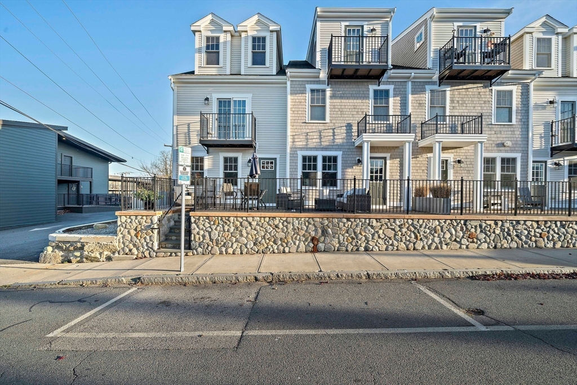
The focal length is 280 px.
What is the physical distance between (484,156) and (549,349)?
12376 mm

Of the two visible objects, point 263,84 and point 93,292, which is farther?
point 263,84

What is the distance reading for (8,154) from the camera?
15.1 m

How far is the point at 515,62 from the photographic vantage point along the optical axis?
47.2ft

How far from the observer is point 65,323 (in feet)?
14.0

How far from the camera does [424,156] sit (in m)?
13.5

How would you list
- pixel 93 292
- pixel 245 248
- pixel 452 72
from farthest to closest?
pixel 452 72 → pixel 245 248 → pixel 93 292

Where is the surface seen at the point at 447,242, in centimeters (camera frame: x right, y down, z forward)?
(480, 150, 853)

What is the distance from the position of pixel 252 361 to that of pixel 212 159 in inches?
459

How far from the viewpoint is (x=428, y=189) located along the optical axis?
35.8ft

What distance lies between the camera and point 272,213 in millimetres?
8430

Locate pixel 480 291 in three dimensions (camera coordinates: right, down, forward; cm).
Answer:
(357, 184, 525)

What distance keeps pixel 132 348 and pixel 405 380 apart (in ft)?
10.3

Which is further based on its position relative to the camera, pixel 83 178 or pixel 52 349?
pixel 83 178

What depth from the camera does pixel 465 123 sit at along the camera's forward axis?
1259 centimetres

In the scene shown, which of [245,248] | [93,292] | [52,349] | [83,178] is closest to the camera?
[52,349]

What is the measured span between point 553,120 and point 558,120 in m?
0.18

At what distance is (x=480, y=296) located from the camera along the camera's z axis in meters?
5.00

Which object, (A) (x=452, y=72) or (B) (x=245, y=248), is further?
(A) (x=452, y=72)

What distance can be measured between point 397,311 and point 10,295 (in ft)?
24.5

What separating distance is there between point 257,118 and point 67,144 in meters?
21.7

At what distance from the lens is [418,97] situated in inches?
533

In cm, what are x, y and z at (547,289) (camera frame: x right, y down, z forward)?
(494, 184, 538)
